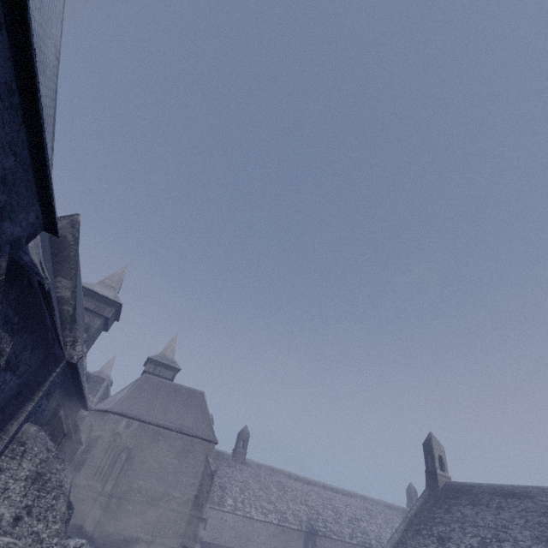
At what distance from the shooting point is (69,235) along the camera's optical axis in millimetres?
13891

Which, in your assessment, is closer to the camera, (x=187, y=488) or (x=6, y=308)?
(x=6, y=308)

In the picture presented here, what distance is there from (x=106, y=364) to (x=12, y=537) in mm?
48572

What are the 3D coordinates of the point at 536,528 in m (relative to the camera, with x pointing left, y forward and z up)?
(-16.48, 17.20, -15.99)

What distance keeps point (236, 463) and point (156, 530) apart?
20954 mm

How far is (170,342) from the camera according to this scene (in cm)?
3850

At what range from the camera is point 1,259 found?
15.8 ft

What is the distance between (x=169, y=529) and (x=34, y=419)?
1748cm

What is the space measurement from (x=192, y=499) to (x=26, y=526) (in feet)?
57.7

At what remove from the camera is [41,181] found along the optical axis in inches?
191

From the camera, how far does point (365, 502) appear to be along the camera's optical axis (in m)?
46.2

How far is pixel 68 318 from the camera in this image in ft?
39.1

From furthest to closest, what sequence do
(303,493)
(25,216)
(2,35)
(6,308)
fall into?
(303,493), (6,308), (25,216), (2,35)

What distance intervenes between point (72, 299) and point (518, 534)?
29.5m

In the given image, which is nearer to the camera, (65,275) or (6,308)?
(6,308)

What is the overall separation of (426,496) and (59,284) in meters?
33.0

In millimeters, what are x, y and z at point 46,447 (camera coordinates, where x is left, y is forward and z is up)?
(8323, 10031, -6348)

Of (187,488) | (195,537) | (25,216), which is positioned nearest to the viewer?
(25,216)

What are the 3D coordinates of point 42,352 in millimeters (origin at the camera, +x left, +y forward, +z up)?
(8638, 10219, -2922)

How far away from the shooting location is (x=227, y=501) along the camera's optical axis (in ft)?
110

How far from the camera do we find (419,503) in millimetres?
24234

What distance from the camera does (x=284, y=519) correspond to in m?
35.1

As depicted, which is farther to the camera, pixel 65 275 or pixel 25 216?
pixel 65 275
